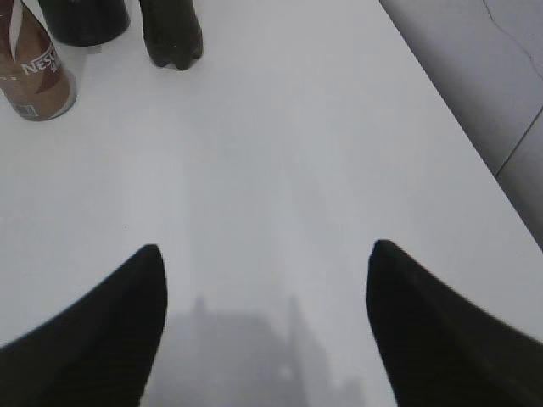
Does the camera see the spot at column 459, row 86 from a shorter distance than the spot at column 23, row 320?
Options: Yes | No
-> No
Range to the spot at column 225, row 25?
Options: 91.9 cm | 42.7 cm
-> 42.7 cm
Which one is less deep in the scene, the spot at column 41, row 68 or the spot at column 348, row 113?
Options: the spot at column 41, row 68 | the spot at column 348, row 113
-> the spot at column 41, row 68
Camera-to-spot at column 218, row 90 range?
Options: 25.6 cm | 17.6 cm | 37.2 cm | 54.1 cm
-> 37.2 cm
